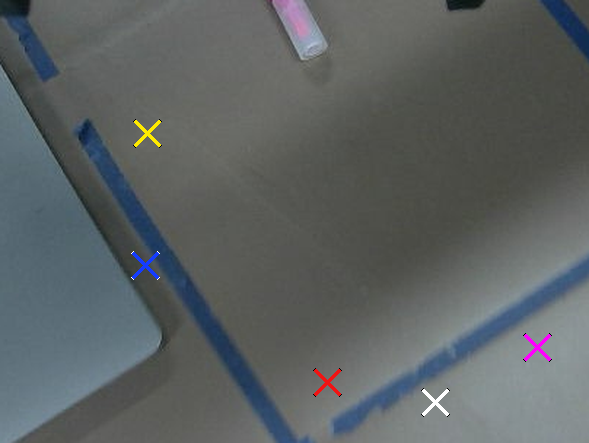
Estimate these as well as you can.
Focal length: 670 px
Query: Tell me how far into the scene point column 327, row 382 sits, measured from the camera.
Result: ~30.6 centimeters.
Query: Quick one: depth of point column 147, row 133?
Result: ~33.7 centimeters.
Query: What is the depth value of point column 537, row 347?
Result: ~30.4 centimeters.
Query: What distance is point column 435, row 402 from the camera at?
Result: ~30.1 centimeters.
